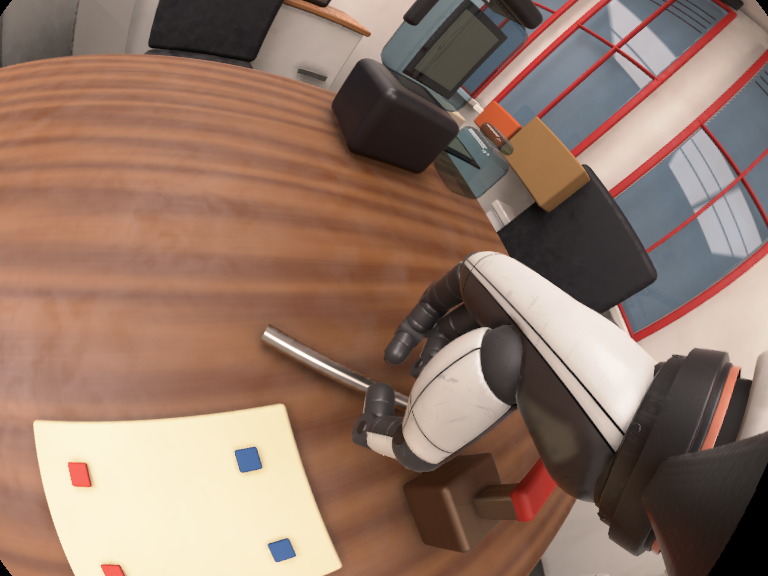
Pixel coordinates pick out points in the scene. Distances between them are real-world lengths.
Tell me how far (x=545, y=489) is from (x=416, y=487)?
0.337ft

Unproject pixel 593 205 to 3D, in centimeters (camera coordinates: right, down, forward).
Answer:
(73.4, -28.9, 77.5)

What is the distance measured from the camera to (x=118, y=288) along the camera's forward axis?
0.149 meters

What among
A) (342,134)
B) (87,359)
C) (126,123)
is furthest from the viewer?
(342,134)

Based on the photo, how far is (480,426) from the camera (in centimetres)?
9.8

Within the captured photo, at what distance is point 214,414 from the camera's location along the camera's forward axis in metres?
0.153

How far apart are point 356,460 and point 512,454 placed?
222 mm

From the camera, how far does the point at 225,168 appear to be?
262mm

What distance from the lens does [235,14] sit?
1.973 ft

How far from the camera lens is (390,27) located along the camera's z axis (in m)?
1.623

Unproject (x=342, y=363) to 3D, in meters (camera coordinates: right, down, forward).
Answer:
(-0.036, 0.065, 0.237)

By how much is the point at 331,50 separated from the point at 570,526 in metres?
2.782

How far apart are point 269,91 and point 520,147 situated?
890mm

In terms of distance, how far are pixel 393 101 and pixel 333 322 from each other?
305 millimetres

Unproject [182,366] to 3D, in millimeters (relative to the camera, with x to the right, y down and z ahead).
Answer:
(-142, 55, 159)

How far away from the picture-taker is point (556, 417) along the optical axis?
0.216 ft

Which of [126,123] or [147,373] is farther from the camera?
[126,123]

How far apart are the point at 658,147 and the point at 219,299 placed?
158.2 centimetres

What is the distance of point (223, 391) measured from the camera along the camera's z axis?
0.169 meters

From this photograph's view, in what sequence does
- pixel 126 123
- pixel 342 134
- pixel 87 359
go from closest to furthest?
pixel 87 359 < pixel 126 123 < pixel 342 134

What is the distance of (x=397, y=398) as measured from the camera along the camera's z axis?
23.1 cm

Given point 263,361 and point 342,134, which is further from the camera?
point 342,134

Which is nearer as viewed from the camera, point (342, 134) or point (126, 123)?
point (126, 123)
